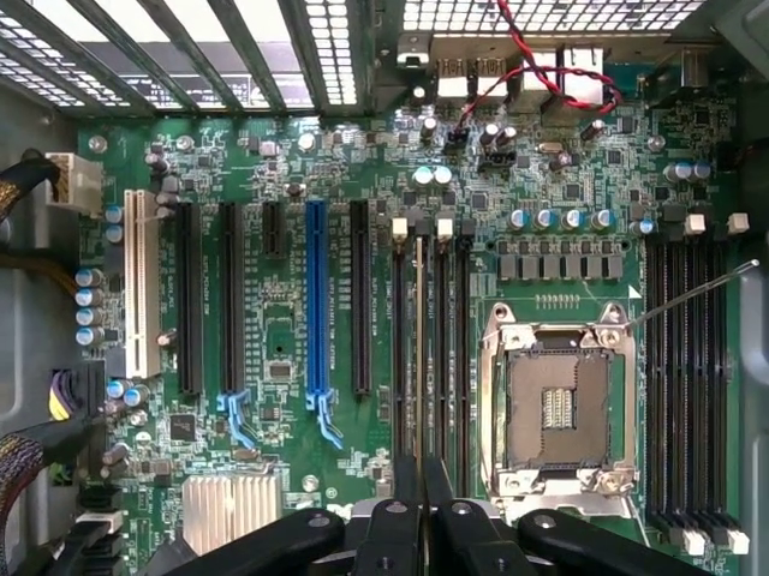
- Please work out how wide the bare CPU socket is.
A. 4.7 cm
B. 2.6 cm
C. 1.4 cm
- A. 4.7 cm
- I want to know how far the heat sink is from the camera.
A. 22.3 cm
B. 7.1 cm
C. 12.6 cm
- A. 22.3 cm
